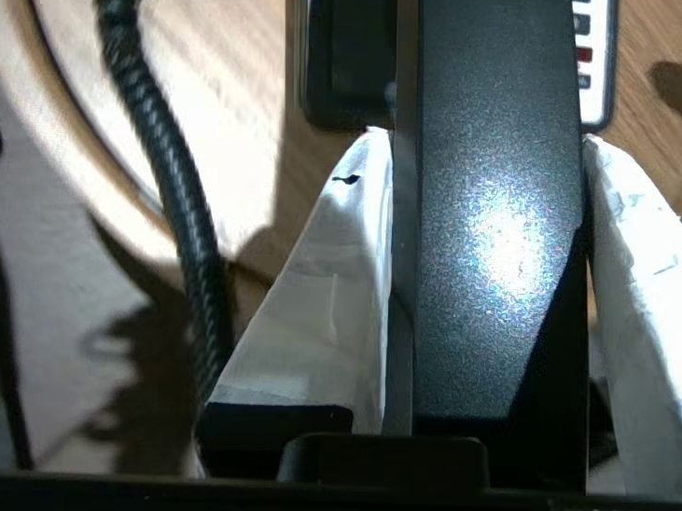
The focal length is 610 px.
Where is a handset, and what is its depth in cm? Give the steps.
Position in the image: (488, 74)
Opposite edges: (393, 167), (580, 163)
Span in the image = √((580 - 393)² + (167 - 163)²) = 187 px
Real span ≈ 3.7 cm
Distance from the camera = focal length × real span / span in the image = 610 × 3.7 / 187 = 12.1 cm
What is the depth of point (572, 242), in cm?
11.4
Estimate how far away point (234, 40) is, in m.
0.26
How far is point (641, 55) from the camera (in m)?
0.35
